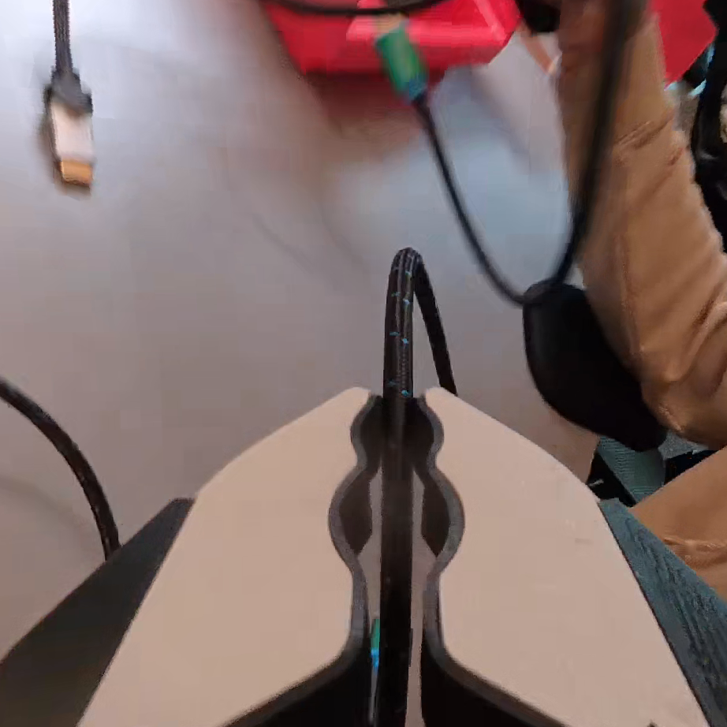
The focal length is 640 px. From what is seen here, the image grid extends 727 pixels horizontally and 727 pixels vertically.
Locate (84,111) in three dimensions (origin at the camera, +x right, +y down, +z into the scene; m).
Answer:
(-0.138, -0.121, 0.346)

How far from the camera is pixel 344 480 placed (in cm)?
9.8

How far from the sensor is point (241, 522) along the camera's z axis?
3.52 inches

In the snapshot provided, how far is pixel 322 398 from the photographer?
0.368m

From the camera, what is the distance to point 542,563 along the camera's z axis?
8.0cm

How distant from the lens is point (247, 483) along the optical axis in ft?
0.322

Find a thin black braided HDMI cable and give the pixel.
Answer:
[404,307]

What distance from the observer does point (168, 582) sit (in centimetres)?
7.9

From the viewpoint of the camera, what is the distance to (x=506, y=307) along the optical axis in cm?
50.6

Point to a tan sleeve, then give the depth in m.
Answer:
(667, 257), 0.461 m

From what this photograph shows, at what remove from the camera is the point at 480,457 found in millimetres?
103

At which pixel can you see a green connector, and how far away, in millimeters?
(400, 61), 344 millimeters
